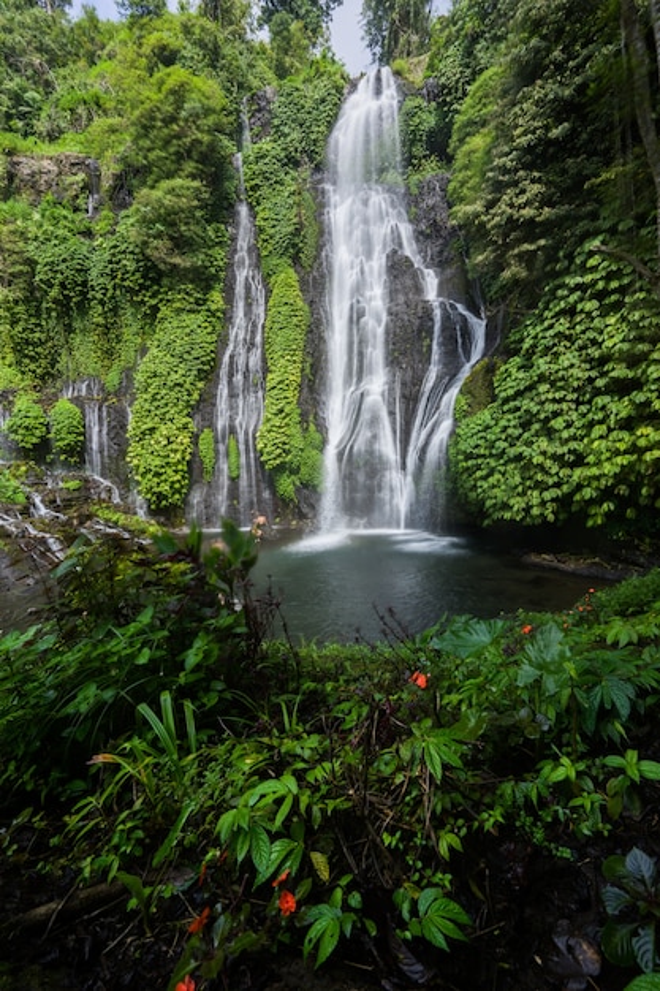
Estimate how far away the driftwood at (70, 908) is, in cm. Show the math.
Edge pixels: (3, 930), (122, 884)
True size ~ 32.7 cm
Size in pixels = sqrt((122 - 3)**2 + (930 - 884)**2) = 128 px
Focal length ~ 400 px
Distance from the camera = focal length * true size / size in pixels = 400 * 32.7 / 128 = 102.2 cm
